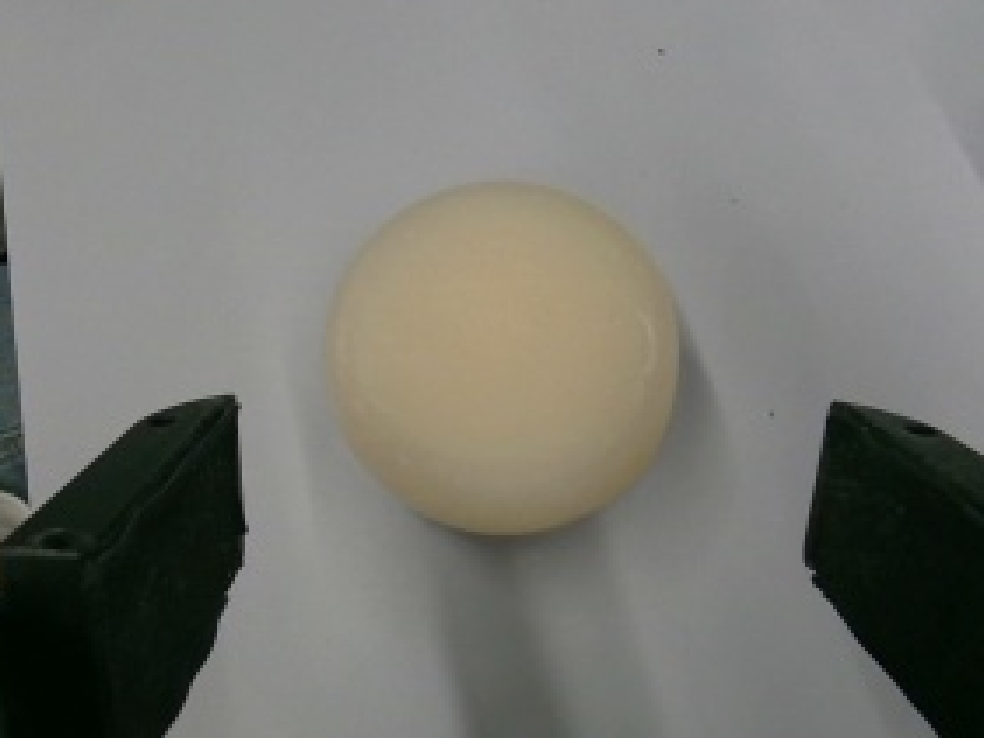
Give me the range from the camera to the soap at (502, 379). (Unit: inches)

5.0

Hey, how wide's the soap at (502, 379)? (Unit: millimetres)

62

